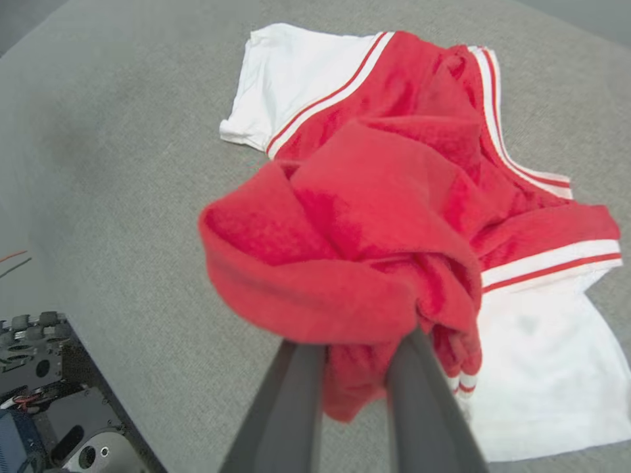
<question>What is the distance between the camera and point column 332, row 90? In cm, please.</question>
<answer>Approximately 25.9 centimeters</answer>
<question>Identify whichever of point column 135, row 303 and point column 231, row 422 lies farther from the camera.</question>
<answer>Point column 135, row 303</answer>
<question>What depth does the camera see point column 386, row 51 at? In cm, please.</question>
<answer>Approximately 26.1 centimeters</answer>
<question>camera to point column 53, row 40 distance pls
In cm, please.</question>
<answer>Approximately 41.1 centimeters</answer>
<question>camera to point column 321, row 107 distance pls
In cm, please.</question>
<answer>Approximately 24.6 centimeters</answer>
<question>What depth would a depth sensor at the camera report for point column 580, row 35? In cm, please.</question>
<answer>Approximately 25.5 centimeters</answer>
